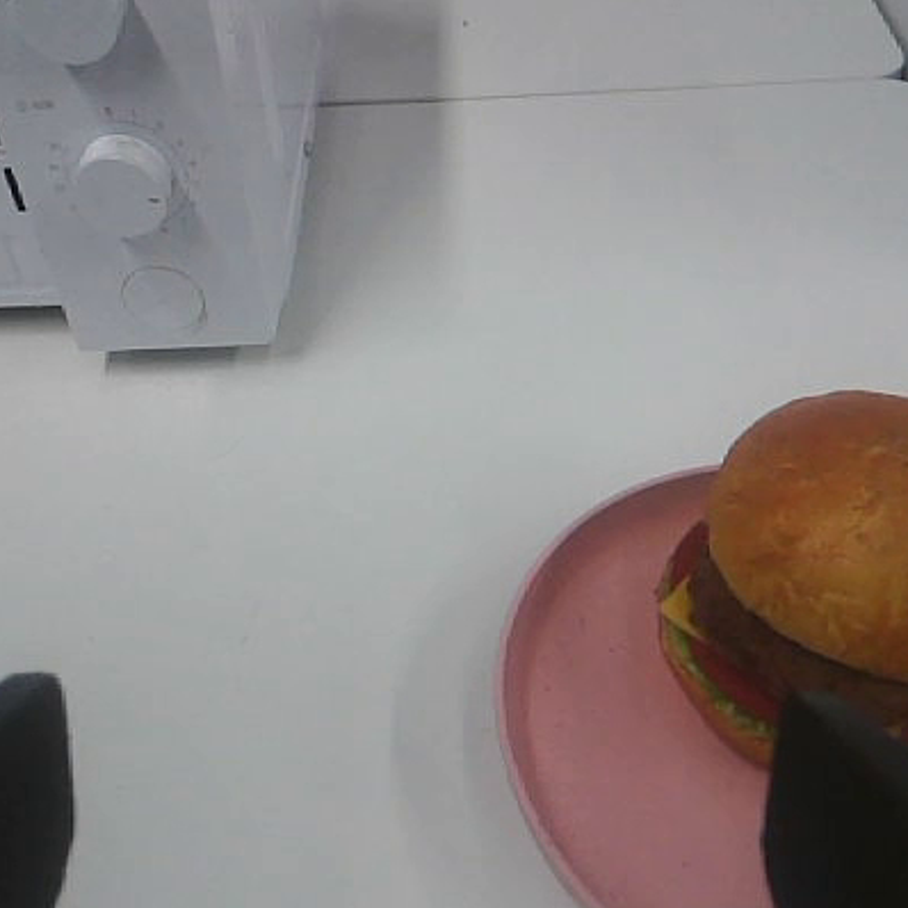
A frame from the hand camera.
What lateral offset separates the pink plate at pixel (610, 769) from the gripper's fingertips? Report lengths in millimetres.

About 62 millimetres to the right, I think.

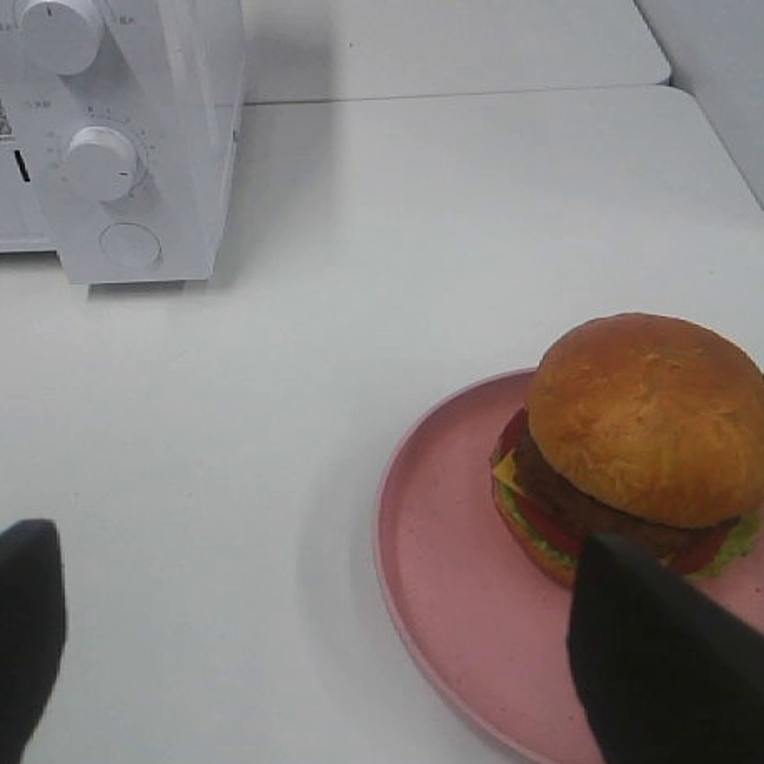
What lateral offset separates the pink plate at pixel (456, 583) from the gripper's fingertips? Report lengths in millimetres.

About 63 millimetres to the right, I think.

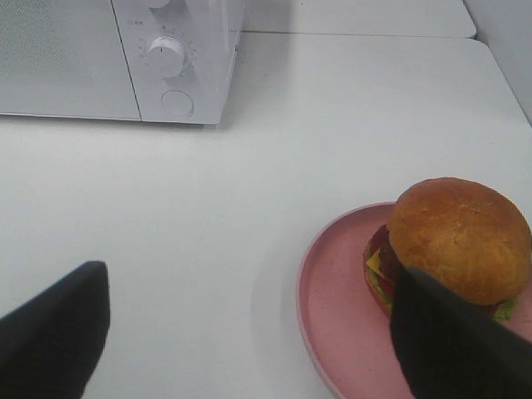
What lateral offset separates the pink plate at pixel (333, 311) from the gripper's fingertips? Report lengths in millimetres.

About 68 millimetres to the right, I think.

